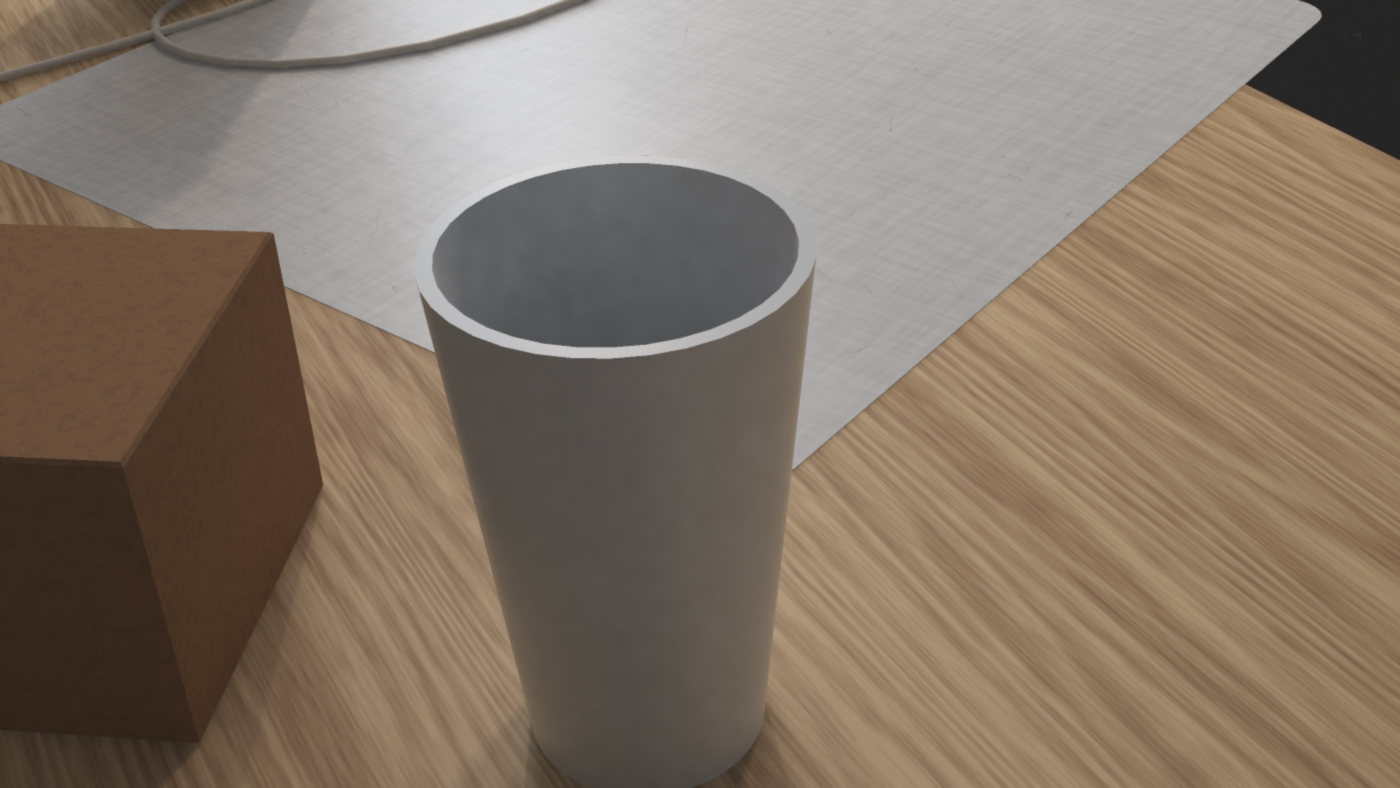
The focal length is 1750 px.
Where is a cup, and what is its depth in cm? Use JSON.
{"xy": [628, 444], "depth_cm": 28.0}
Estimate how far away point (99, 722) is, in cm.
35.3
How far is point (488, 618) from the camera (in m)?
0.382
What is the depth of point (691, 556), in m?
0.300
